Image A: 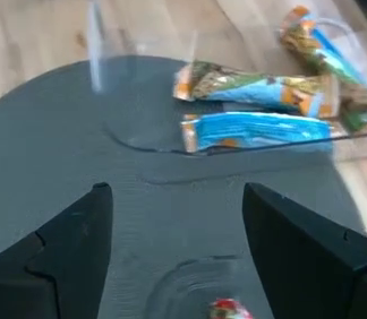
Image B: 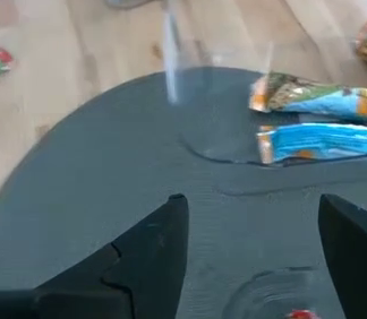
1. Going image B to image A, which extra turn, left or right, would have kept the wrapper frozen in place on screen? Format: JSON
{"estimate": "left"}
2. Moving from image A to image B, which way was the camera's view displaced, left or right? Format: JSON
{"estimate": "left"}
